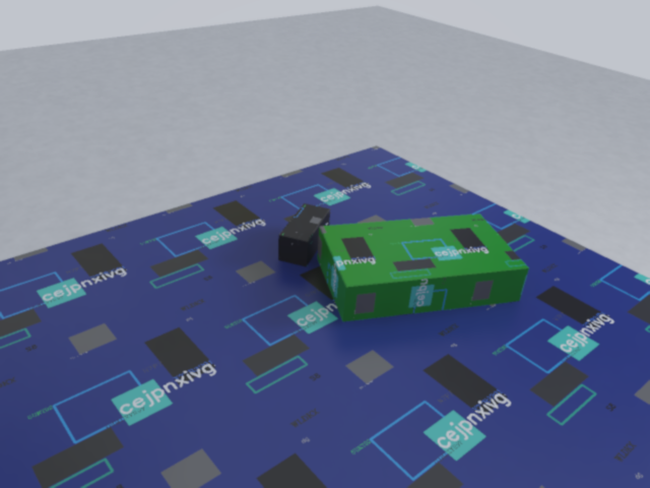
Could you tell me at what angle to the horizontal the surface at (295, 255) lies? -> roughly 90°
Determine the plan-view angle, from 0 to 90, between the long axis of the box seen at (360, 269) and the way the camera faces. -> roughly 74°
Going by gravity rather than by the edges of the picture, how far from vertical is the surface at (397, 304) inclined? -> roughly 0°
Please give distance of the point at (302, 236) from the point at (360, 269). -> roughly 8.0 cm
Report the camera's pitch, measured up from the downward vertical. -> roughly 57°
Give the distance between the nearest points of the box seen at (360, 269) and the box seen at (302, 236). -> roughly 0.5 cm
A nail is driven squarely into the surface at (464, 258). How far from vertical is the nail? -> roughly 0°
